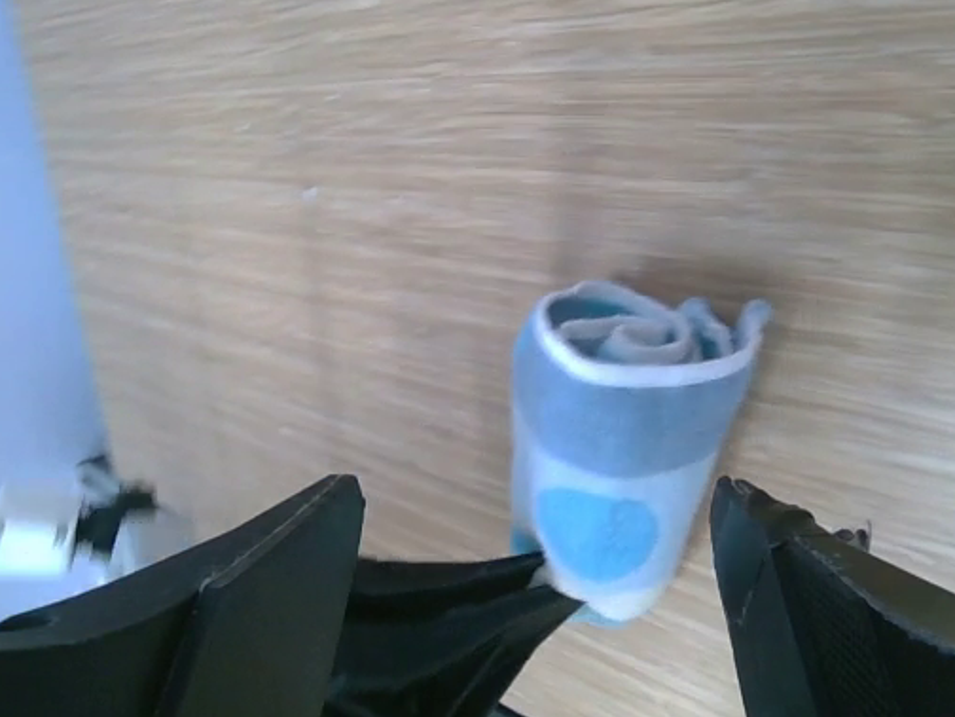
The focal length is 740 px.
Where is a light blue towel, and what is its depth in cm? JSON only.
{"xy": [630, 384], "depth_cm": 21.0}
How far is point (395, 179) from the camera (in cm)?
34.3
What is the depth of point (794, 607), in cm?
10.3
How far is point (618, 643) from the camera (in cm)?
34.2
